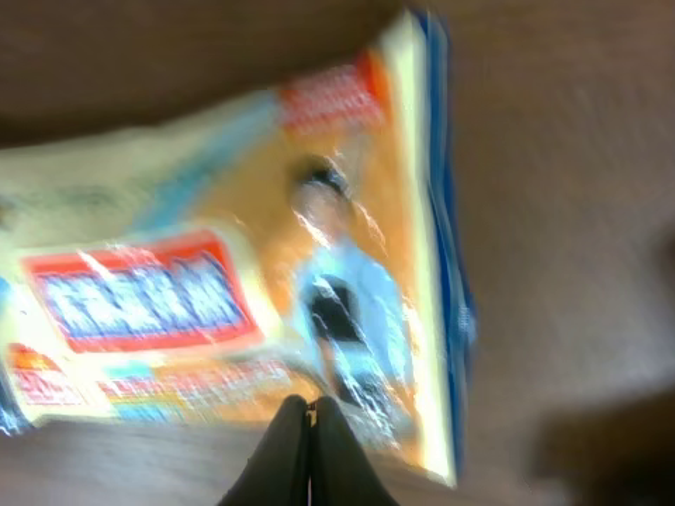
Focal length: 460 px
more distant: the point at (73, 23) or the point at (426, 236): The point at (73, 23)
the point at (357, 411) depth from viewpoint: 0.155 m
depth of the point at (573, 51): 0.137 m
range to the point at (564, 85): 0.139 m
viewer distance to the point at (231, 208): 0.146 m
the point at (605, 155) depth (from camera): 0.141 m
